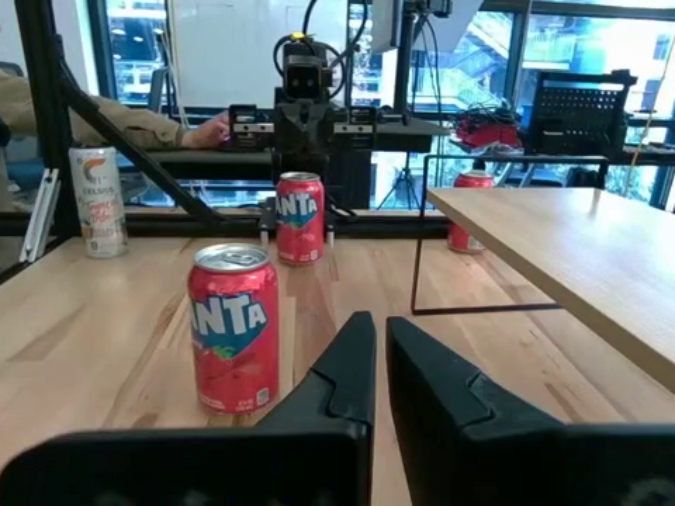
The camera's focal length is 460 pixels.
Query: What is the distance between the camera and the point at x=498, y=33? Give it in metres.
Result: approx. 2.687 m
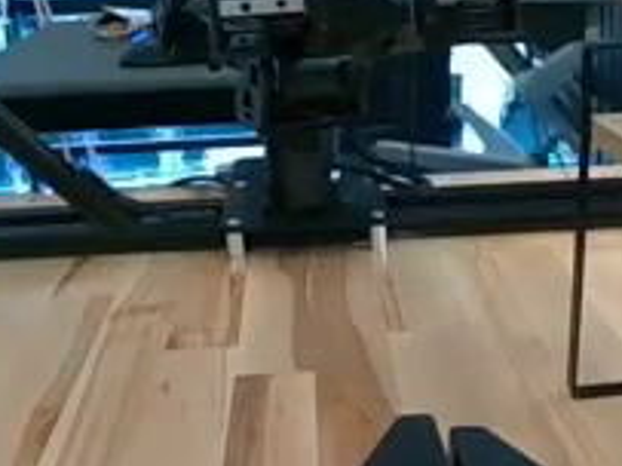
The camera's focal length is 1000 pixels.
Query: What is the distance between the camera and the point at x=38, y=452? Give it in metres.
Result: approx. 0.485 m
